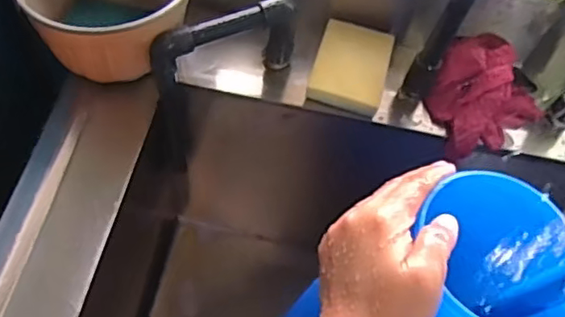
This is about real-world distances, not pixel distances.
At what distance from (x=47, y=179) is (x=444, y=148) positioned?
40.6cm

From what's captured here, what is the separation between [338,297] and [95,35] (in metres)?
0.324

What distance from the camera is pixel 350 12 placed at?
69.3cm

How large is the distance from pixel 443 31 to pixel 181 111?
0.927ft

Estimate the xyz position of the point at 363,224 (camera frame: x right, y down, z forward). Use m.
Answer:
(0.049, 0.041, 0.375)

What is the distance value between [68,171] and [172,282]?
33.1 cm

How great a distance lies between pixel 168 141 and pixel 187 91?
0.063 metres

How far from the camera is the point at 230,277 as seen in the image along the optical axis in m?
0.862

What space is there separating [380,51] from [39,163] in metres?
0.365

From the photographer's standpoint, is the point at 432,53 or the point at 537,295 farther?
the point at 432,53

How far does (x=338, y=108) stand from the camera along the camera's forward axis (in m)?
0.615

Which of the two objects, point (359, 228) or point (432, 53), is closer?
point (359, 228)

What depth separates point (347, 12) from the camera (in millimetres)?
693

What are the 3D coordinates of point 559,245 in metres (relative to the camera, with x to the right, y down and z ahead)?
(0.156, 0.050, 0.356)

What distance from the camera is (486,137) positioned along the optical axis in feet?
2.009

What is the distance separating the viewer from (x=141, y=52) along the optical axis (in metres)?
0.546

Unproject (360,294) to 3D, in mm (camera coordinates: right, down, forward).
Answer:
(45, 82, 359)

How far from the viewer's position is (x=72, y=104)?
22.93 inches

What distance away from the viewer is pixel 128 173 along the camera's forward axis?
21.93 inches

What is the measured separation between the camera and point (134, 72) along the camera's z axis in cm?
56.4
